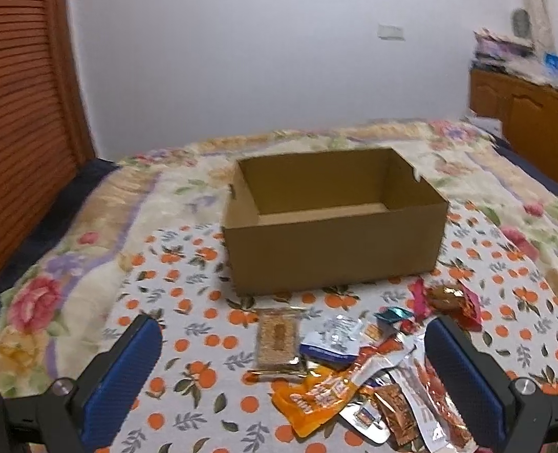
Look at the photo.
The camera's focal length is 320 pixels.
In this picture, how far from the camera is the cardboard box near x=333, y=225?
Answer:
Its depth is about 0.39 meters.
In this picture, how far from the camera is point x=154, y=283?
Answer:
Its depth is about 0.50 meters.
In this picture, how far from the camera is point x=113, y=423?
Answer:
Its depth is about 0.07 meters.
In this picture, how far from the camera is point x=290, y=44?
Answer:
Its depth is about 1.63 meters.
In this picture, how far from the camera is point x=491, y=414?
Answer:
Its depth is about 0.06 meters.
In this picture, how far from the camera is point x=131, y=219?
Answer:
Its depth is about 0.68 meters.
